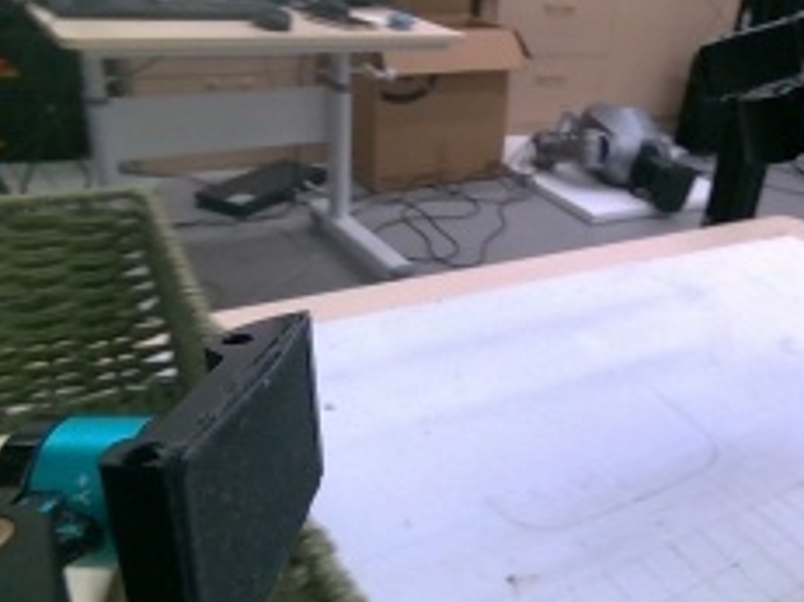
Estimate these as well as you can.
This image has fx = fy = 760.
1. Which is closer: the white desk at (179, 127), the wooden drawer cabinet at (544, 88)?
white desk
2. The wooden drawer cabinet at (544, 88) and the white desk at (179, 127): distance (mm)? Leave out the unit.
1726
